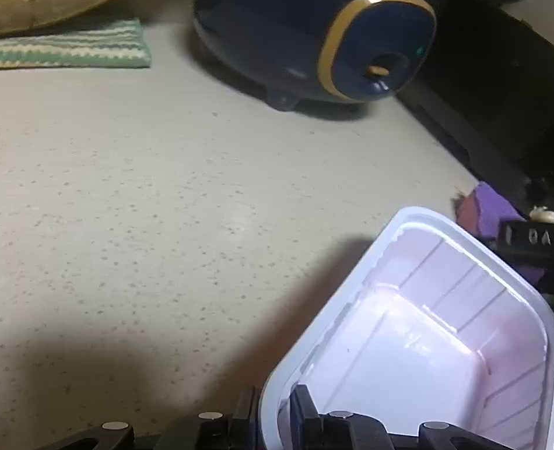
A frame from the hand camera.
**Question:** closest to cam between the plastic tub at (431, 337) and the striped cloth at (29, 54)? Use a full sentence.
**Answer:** Of the striped cloth at (29, 54) and the plastic tub at (431, 337), the one nearer the lens is the plastic tub.

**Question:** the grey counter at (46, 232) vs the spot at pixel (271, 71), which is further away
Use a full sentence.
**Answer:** Of the grey counter at (46, 232) and the spot at pixel (271, 71), the more remote from the camera is the spot at pixel (271, 71).

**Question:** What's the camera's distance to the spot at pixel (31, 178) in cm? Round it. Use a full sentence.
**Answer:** The spot at pixel (31, 178) lies at roughly 24 cm from the camera.

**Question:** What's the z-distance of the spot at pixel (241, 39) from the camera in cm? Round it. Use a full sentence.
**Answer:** Looking through the camera, the spot at pixel (241, 39) is about 35 cm away.

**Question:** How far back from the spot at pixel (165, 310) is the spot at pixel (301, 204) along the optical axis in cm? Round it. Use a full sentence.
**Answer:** The range offset of the spot at pixel (301, 204) beyond the spot at pixel (165, 310) is 10 cm.

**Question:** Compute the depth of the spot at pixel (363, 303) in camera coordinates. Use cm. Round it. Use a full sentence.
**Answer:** The range from the camera to the spot at pixel (363, 303) is 24 cm.

